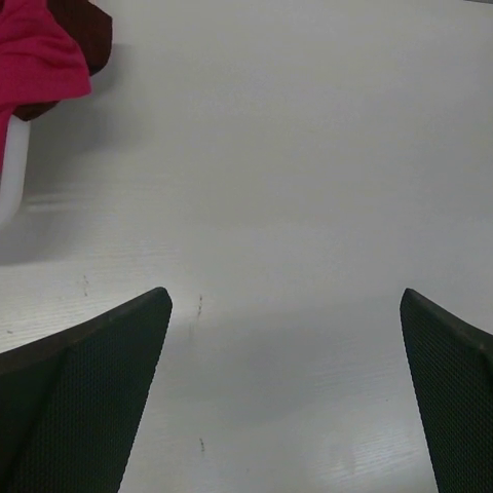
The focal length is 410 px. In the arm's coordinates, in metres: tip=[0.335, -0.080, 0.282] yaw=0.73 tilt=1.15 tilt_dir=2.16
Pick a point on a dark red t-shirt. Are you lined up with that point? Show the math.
Dark red t-shirt: at (84, 25)
Spot straight below the gripper: (210, 329)
Offset right in the image ≈ -0.131 m
Offset up in the image ≈ 0.250 m
Image right, in the arm's axes = (cos(yaw), sin(yaw)) = (cos(0.73), sin(0.73)) = (0.745, 0.667)
Image up, in the arm's axes = (-sin(yaw), cos(yaw)) = (-0.667, 0.745)
Move = offset right * image right + offset up * image up = -0.131 * (0.745, 0.667) + 0.250 * (-0.667, 0.745) = (-0.264, 0.099) m
Goal = tip + move = (0.335, -0.080) + (-0.264, 0.099) = (0.071, 0.019) m
Length of the move = sqrt((-0.264)^2 + 0.099^2) = 0.282 m
Lined up (within 0.02 m)? 0.282 >= 0.02, so no
